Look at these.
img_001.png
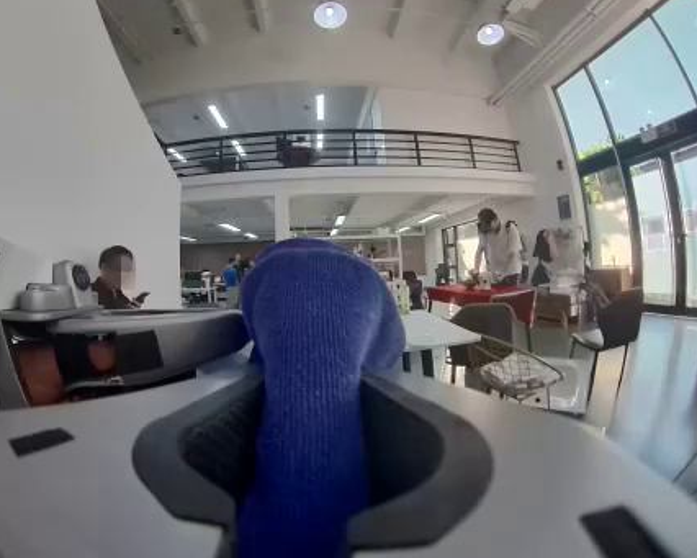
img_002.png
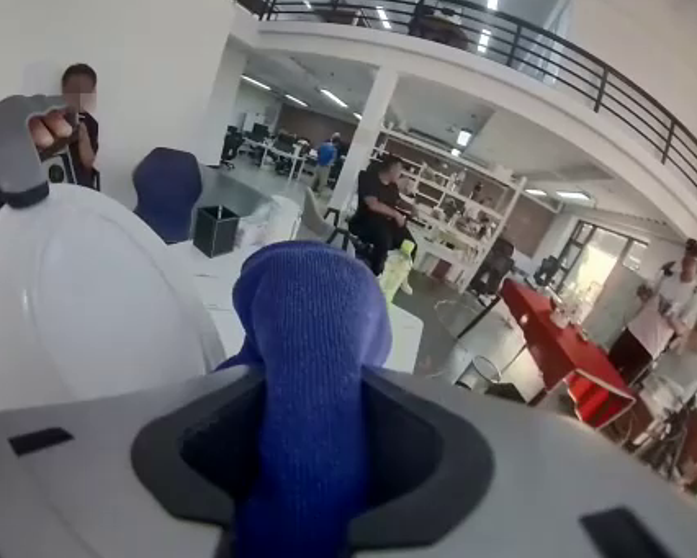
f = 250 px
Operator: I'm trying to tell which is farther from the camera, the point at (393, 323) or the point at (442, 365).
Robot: The point at (442, 365).
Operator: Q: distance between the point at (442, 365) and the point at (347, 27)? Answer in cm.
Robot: Approximately 407 cm.
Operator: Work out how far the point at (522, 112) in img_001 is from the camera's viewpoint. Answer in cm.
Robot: Approximately 435 cm.
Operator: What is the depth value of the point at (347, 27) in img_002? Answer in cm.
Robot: Approximately 231 cm.
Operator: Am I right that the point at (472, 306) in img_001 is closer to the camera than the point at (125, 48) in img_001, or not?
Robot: Yep.
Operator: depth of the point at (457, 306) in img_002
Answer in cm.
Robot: Approximately 299 cm.
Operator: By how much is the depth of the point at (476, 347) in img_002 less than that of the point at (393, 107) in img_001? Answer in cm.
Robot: 219 cm.
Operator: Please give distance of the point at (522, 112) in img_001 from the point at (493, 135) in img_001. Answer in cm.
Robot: Approximately 88 cm.
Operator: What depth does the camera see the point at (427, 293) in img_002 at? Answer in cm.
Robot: Approximately 296 cm.
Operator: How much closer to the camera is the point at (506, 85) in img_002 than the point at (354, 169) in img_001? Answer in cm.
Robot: 190 cm.
